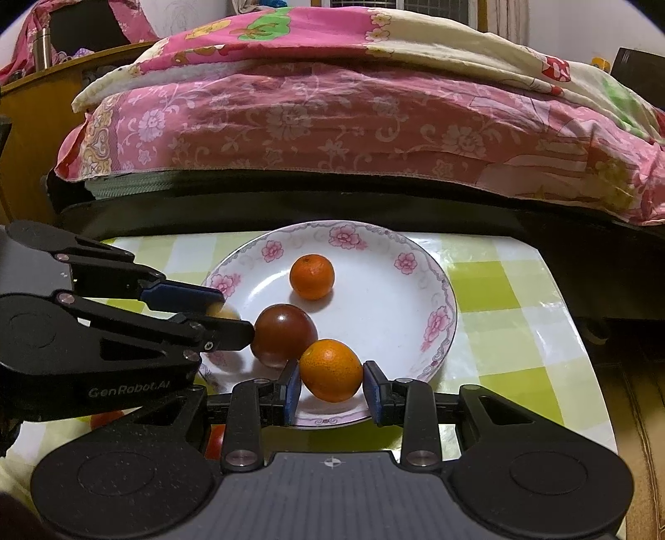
Which object has the greater depth, point <165, 224> or point <225, 383>?

Point <165, 224>.

depth check: point <589, 405> vs point <192, 273>, which is farther

Point <192, 273>.

How far apart are point <192, 273> and point <225, 383> in real space, point to point (millimeters)?

151mm.

Depth check: which is nearer the camera, point <129, 267> or point <520, 253>?

Point <129, 267>.

Find the depth of point <562, 257>. [millimeters]

286mm.

how far is it point <165, 224> to point <520, 253>
[millimeters]

391mm.

